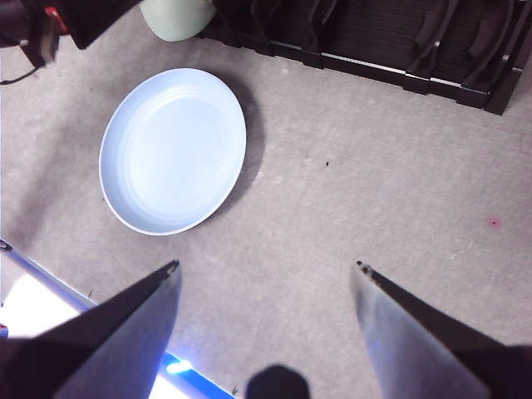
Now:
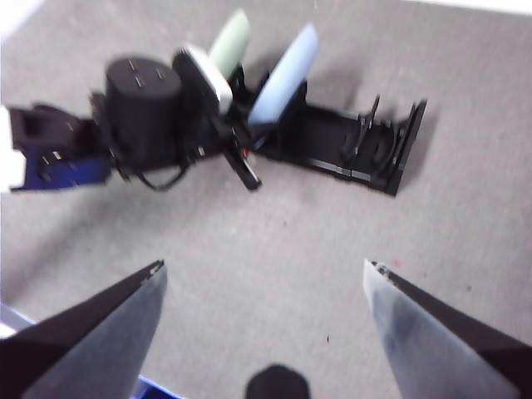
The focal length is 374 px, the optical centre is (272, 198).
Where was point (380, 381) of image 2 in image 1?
hidden
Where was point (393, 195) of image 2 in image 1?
[499, 114]
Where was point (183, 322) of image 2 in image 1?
[204, 291]
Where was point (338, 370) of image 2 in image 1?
hidden
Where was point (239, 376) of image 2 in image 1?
[270, 361]
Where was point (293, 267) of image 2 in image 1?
[337, 225]
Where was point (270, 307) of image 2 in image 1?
[307, 278]
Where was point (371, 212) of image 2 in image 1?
[459, 141]
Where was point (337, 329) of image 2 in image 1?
hidden
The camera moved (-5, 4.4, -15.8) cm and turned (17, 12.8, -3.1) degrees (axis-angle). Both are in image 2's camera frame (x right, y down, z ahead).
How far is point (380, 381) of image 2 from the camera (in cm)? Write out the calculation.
In image 1: hidden, so can't triangulate
Depth ≈ 43.6 cm
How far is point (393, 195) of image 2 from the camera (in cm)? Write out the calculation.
In image 1: (499, 114)
Lens distortion: small
Corrected for the turn = (499, 114) rotated by (-17, -12.8, 3.1) degrees = (395, 238)
Shift in y = 238 − 195 = 43 px
Pixels from centre = 238 − 198 = 40 px
Depth = (focal length × move down − pixels from centre × move ahead) ÷ shift = (374 × 4.4 − 40 × (-15.8)) ÷ 43 = (1645.6 − (-632)) ÷ 43 = 2277.6 ÷ 43 = 53.0 cm
